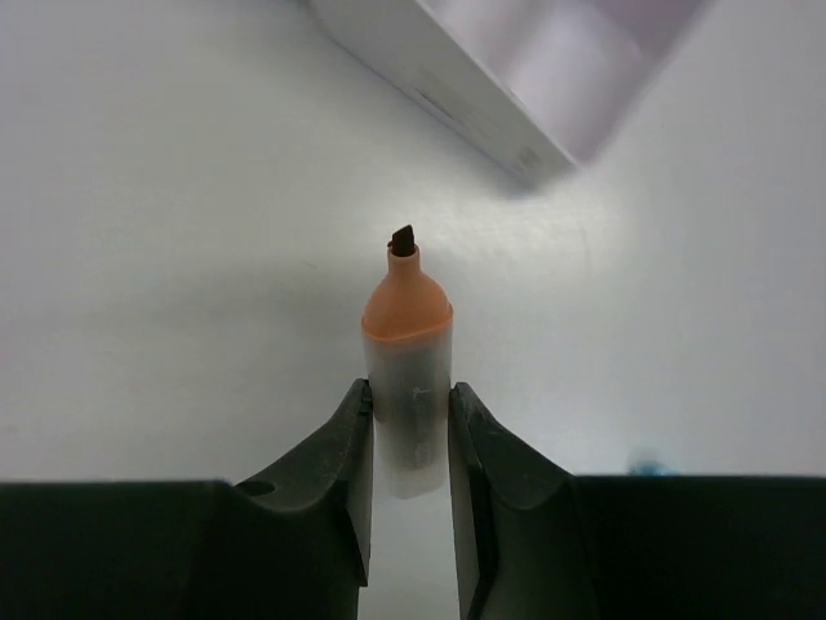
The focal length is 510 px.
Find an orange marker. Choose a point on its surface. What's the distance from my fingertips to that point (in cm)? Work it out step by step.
Where the fingertips would meet: at (412, 393), depth: about 14.9 cm
Orange marker: at (408, 313), depth: about 12.2 cm
Ahead = object depth - fingertip depth = 12.2 - 14.9 = -2.7 cm
Right of the fingertips: about -0.1 cm
Down from the fingertips: about -2.3 cm
Straight-line distance = sqrt(ahead^2 + right^2 + down^2) = sqrt((-2.7)^2 + (-0.1)^2 + (-2.3)^2) = 3.5 cm
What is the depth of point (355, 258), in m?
0.260
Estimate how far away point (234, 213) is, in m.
0.256
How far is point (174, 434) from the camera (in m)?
0.268
